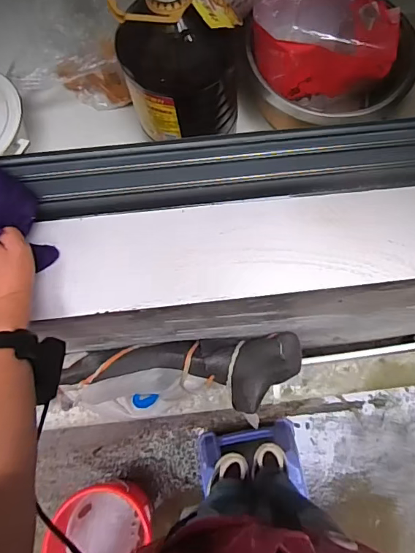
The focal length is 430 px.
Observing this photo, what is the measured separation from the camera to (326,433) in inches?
63.81

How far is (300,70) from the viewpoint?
0.60m

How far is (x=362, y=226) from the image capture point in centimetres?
56.3

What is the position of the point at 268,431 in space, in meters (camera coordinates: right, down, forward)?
(0.212, 0.483, 1.512)

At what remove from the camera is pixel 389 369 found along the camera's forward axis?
1.46 meters

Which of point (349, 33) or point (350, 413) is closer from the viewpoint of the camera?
point (349, 33)

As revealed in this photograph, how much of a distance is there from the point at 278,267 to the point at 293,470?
2.800ft

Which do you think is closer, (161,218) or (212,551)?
(212,551)

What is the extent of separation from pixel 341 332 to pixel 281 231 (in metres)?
1.01

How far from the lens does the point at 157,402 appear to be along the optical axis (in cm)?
103.8

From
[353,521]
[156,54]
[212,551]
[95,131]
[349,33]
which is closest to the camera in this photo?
[212,551]

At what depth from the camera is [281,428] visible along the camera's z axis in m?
1.52

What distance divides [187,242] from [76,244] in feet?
0.49

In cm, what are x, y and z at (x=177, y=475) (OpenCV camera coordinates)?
(-9.0, 64.3, 160.9)

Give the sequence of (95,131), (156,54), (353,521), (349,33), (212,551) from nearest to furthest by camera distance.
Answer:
(212,551) → (156,54) → (349,33) → (95,131) → (353,521)

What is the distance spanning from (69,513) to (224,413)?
54.9 centimetres

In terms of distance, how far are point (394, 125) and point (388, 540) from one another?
4.902 feet

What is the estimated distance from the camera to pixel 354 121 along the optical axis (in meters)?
0.59

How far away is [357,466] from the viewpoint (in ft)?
5.32

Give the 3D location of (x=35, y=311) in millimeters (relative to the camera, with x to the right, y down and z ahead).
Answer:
(-218, 35, 583)

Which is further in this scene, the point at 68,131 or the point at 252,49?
the point at 68,131

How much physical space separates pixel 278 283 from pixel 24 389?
310mm

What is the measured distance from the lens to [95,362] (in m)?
1.05
